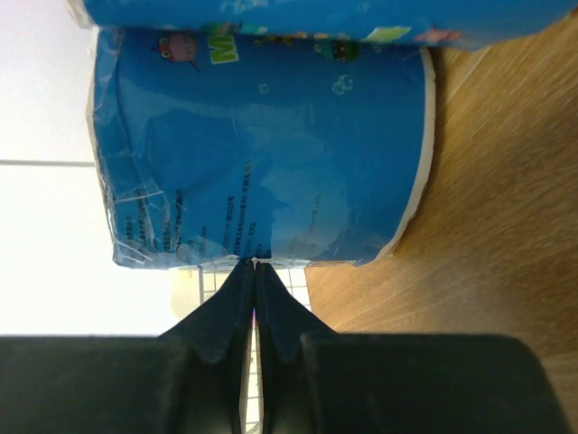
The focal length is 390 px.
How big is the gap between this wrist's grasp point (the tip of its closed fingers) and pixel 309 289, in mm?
117

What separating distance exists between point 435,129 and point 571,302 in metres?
0.064

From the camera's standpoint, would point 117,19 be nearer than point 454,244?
Yes

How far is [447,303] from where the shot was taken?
12.9 centimetres

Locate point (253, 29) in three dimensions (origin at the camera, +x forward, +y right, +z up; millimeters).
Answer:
(88, -8, 43)

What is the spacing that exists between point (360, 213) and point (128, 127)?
0.243 ft

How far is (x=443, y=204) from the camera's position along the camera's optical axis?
0.423ft

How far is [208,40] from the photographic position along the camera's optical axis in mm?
101

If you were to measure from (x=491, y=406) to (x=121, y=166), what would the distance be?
9.8 centimetres

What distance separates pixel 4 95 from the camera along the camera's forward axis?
0.353m

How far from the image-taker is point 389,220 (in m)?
0.132

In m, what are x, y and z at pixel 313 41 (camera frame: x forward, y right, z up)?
(0.109, 0.007, 0.049)

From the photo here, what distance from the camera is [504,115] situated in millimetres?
105

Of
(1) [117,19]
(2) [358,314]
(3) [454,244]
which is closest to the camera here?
(1) [117,19]

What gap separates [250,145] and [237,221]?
0.080ft

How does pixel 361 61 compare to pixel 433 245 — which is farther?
pixel 433 245

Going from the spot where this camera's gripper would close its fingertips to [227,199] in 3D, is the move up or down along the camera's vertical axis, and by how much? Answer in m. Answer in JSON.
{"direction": "up", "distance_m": 0.023}

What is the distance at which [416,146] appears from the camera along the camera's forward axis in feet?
0.397

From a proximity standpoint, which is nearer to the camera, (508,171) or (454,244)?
(508,171)

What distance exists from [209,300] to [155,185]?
35 millimetres

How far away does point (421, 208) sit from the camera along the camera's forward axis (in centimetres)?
14.0

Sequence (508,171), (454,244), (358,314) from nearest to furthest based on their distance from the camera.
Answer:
(508,171), (454,244), (358,314)

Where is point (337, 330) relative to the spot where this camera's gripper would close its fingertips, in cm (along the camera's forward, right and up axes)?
(6.3, 3.8, -4.3)

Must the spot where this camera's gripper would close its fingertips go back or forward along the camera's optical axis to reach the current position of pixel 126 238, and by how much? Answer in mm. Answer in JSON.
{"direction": "back", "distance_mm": 34}

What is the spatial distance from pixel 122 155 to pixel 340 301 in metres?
0.144

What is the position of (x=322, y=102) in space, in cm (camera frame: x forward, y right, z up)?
(11.0, 0.9, 3.2)

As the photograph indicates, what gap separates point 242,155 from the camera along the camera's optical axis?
0.109 metres
